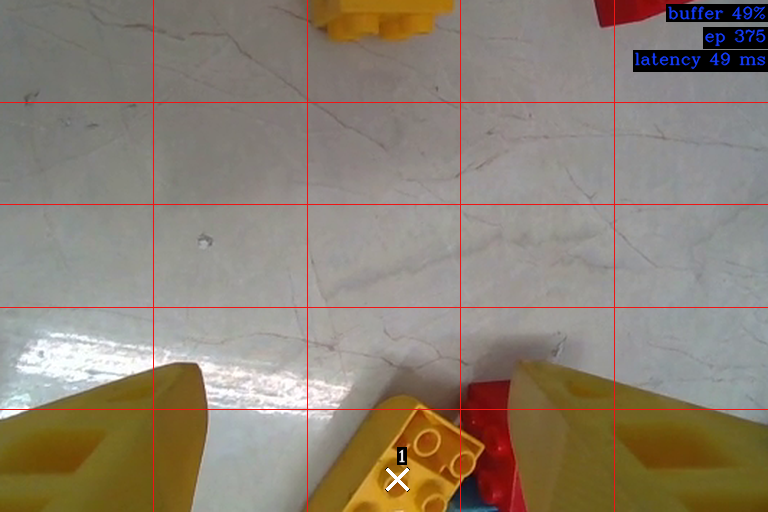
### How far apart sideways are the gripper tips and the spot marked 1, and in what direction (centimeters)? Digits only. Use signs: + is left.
-1.3

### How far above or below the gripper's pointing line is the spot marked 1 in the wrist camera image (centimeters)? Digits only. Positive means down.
8.9

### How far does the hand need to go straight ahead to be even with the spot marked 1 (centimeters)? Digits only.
4.9

